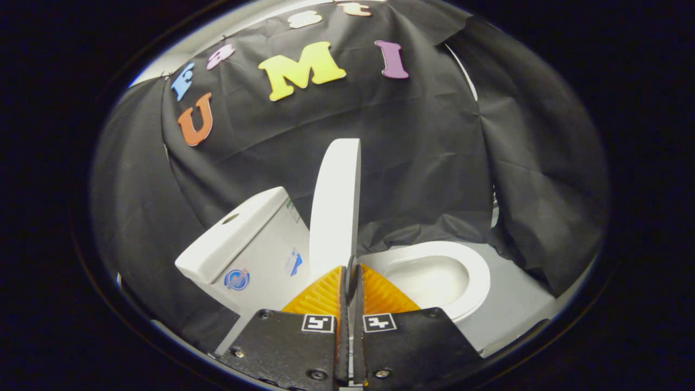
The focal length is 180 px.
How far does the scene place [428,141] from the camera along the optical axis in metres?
0.876

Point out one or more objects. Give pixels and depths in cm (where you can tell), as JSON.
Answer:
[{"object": "white toilet lid", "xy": [334, 206]}, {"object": "pale floor", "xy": [516, 309]}, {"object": "seat ring", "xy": [478, 277]}, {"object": "open bowl", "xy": [434, 277], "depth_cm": 44.8}, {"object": "tank", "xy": [247, 241], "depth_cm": 26.7}]

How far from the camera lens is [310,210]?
41.18 inches

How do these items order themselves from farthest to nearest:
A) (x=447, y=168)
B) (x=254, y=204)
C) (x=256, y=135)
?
(x=447, y=168) > (x=256, y=135) > (x=254, y=204)

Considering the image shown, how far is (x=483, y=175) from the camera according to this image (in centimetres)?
86.5

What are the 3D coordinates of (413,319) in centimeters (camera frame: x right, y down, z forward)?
(3.0, 6.8, 6.0)

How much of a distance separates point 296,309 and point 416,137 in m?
0.998

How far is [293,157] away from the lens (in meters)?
0.869

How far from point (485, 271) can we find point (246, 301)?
54.0 cm

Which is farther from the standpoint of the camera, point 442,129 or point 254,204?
point 442,129

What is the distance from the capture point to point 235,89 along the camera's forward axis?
0.600m

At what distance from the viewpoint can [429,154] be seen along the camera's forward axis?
0.915m

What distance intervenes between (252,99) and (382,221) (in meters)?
1.178

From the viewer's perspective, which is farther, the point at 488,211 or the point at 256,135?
the point at 488,211

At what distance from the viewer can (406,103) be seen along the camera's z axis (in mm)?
773

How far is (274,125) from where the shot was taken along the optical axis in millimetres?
763

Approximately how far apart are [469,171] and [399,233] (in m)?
0.686

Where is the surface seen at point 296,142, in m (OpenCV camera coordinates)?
(-0.291, -0.331, 0.829)
